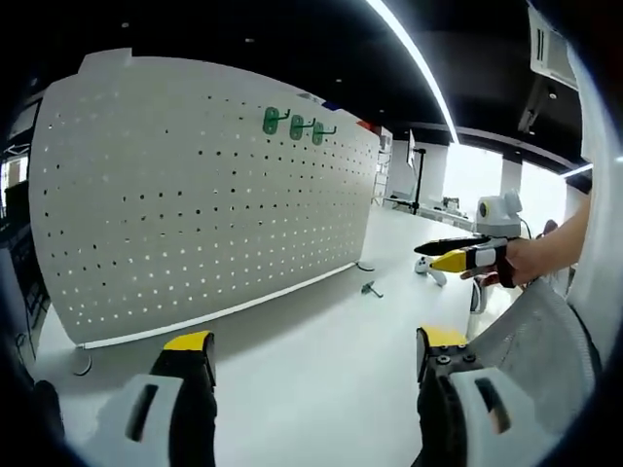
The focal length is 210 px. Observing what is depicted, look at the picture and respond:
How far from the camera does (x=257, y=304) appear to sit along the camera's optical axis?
36.2 cm

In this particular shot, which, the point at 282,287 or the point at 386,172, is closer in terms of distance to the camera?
the point at 282,287

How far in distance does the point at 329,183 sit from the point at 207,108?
0.274m

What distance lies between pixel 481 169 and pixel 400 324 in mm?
5844

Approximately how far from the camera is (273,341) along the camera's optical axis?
0.278 metres

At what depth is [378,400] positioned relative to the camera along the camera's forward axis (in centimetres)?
18.8

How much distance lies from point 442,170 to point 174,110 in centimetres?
583.6

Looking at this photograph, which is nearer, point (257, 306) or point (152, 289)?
point (152, 289)

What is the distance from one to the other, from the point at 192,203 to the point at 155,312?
171 millimetres

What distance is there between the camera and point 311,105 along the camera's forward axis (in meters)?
0.312

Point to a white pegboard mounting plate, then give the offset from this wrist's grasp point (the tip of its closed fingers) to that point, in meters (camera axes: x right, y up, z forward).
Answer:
(195, 204), offset (-0.153, 0.093, 0.110)

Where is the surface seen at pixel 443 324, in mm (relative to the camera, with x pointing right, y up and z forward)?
(264, -178, 335)

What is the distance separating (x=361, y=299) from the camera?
0.420m

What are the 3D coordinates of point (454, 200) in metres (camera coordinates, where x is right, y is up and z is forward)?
(2.711, 0.717, 3.293)

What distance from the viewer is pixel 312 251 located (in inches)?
17.20

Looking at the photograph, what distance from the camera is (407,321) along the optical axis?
35.0 cm

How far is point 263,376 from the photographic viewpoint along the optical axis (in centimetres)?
21.5

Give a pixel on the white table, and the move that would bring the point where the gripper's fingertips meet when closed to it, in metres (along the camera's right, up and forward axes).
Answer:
[320, 322], offset (0.013, -0.097, 0.213)
